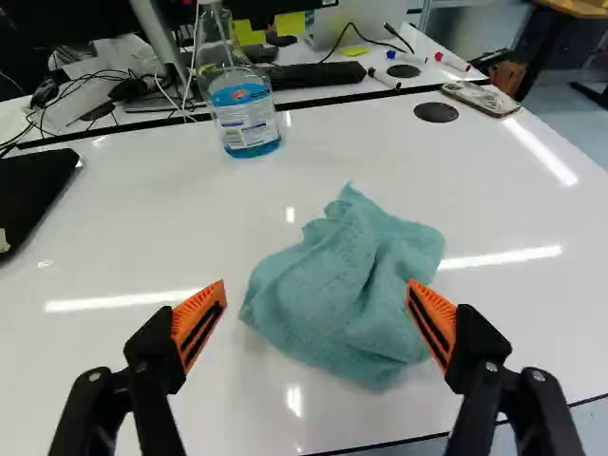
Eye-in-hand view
1. I need to know which of the surface at (77, 310) and the surface at (108, 376) is farther from the camera. Reply in plain English.
Between the surface at (77, 310) and the surface at (108, 376), the more distant from the lens is the surface at (77, 310).
2. The surface at (339, 304) and the surface at (328, 38): which one is nearer to the camera? Reply in plain English.
Comparing the surface at (339, 304) with the surface at (328, 38), the nearer to the camera is the surface at (339, 304).
3. Measured from the camera, is the surface at (212, 349) farther than the surface at (137, 94)? Yes or no?
no
4. What's the distance to the surface at (388, 274) from the camera position? In meters, please. A rough figure will do. Reply in plain English.
Seen from the camera, the surface at (388, 274) lies at a depth of 0.23 meters.
5. What's the spatial distance between the surface at (108, 376) and the surface at (388, 274)? In meters, please. A rough figure will do. Reply in plain English.
The straight-line distance between the surface at (108, 376) and the surface at (388, 274) is 0.22 meters.
6. How far apart are the surface at (328, 38) and the surface at (339, 304) in real space, point to point? In meters, please. A rough figure will do. Reply in plain English.
The Euclidean distance from the surface at (328, 38) to the surface at (339, 304) measures 0.89 meters.
7. Estimate the real-world distance between the surface at (77, 310) and the surface at (137, 94). In meters, please. A rough figure will do. Reply in plain English.
The direct distance between the surface at (77, 310) and the surface at (137, 94) works out to 0.56 meters.
